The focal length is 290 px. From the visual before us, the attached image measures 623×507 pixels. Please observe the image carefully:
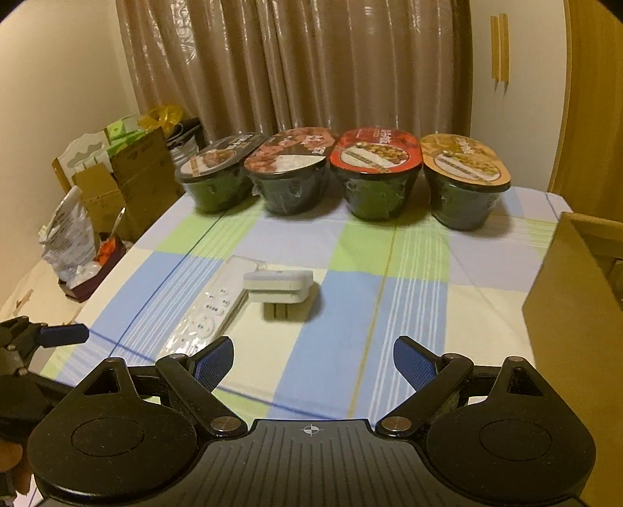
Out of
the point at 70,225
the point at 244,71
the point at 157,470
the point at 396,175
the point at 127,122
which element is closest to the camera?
the point at 157,470

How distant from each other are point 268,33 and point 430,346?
1349 millimetres

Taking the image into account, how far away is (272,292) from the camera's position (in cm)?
27.9

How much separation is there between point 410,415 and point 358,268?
0.29 meters

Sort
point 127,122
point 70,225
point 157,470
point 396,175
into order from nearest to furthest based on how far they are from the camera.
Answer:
point 157,470 < point 396,175 < point 70,225 < point 127,122

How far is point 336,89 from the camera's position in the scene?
1.14m

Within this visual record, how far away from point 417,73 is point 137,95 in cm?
157.2

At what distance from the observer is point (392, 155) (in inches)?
14.51

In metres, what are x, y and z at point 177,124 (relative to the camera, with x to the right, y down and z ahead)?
(-0.643, -0.709, 1.193)

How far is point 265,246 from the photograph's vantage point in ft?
1.31

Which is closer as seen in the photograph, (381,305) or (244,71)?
(381,305)

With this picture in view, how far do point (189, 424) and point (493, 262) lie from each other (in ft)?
1.23

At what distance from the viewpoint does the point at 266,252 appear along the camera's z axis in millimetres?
390

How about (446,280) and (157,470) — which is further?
(446,280)

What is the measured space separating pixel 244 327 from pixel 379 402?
0.16 meters

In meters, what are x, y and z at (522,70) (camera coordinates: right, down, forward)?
(0.525, -0.495, 0.443)

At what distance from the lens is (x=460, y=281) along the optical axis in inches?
12.12

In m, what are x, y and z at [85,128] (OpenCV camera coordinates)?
(-1.310, -0.831, 1.172)

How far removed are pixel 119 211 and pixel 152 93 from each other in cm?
97.8

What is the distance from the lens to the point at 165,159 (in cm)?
113.8

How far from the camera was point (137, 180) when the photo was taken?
96.8 centimetres

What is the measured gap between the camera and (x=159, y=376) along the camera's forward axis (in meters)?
0.08
